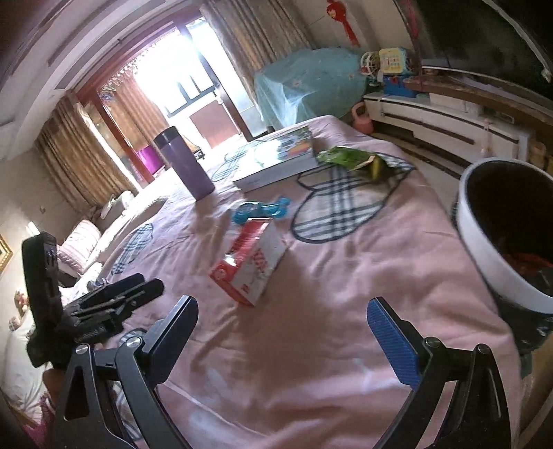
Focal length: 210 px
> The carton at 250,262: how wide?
It measures about 51 mm.
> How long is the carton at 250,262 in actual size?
That's around 89 mm.
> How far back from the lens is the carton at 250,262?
I'd estimate 207 mm.
